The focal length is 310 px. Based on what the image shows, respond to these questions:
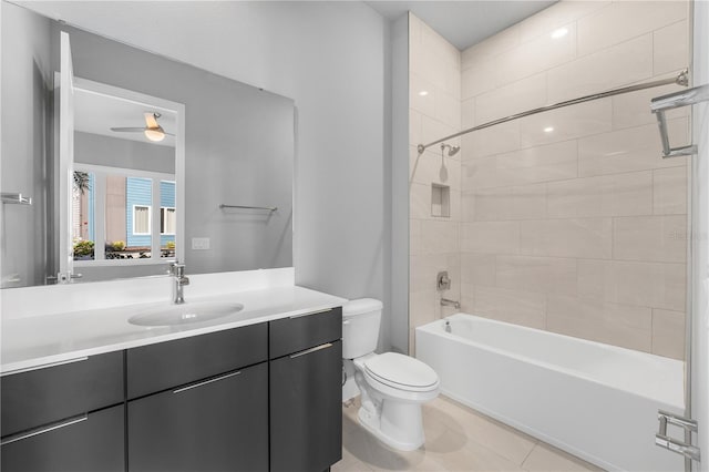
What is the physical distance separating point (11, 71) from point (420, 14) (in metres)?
2.50

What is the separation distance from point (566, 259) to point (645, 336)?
0.63m

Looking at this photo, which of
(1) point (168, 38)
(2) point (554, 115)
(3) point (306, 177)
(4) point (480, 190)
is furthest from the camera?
(4) point (480, 190)

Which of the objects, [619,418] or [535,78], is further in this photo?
[535,78]

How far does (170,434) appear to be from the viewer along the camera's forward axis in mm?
1032

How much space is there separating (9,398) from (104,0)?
154 cm

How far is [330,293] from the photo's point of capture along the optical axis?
6.98ft

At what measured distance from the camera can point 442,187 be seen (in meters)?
2.81

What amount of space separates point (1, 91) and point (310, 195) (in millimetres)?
1350

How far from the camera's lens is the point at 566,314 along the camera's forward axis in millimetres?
2301

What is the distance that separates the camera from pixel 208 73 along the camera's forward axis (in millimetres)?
1623

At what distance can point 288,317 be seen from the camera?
132 centimetres

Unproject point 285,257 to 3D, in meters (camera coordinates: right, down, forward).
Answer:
(-0.42, 0.13, 1.89)

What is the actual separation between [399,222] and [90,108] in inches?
77.2

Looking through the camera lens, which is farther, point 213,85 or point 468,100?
point 468,100

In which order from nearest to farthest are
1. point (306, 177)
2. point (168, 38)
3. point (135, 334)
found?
point (135, 334)
point (168, 38)
point (306, 177)

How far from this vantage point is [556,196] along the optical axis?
7.73 feet

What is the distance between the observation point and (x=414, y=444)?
69.2 inches

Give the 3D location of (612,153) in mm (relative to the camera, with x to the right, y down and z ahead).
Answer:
(1741, -558, 2098)

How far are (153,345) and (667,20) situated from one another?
3161 millimetres

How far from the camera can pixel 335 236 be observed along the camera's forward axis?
215 cm

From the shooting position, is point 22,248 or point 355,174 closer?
point 22,248

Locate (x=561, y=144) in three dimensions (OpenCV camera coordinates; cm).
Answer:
(155, -69, 233)
